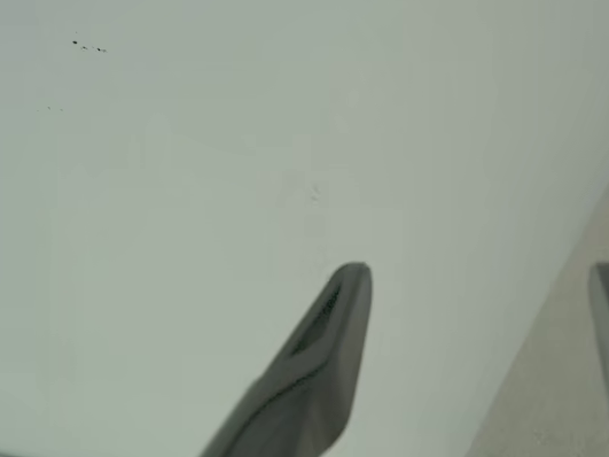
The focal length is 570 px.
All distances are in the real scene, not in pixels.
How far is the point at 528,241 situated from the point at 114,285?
1.814 ft

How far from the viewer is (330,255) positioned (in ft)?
2.366

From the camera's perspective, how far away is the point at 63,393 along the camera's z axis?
3.280 ft

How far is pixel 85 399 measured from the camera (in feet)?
3.264

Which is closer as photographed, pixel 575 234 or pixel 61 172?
pixel 575 234

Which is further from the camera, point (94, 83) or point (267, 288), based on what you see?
point (267, 288)

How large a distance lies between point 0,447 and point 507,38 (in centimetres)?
108.6

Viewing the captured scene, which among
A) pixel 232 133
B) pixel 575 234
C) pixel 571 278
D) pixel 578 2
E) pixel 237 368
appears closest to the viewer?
pixel 571 278

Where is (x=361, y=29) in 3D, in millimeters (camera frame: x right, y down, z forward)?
(56, -197, 565)

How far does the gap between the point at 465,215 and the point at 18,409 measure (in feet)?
2.676

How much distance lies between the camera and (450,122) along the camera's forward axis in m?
0.585

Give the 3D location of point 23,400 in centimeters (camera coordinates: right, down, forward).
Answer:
(-43.5, 27.5, 103.1)

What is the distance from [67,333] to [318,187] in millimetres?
468

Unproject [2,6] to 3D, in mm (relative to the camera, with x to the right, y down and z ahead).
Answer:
(-295, -223, 667)

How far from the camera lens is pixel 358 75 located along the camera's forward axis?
1.935ft

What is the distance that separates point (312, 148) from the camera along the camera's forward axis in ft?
2.134

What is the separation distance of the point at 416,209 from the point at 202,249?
0.282 meters

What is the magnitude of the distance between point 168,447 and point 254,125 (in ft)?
2.048

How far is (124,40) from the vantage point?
2.126ft

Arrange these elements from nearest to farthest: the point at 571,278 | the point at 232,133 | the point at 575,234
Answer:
the point at 571,278 < the point at 575,234 < the point at 232,133

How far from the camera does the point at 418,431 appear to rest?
33.89 inches

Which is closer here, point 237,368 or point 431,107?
point 431,107

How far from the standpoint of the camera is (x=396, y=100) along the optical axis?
59.1 centimetres
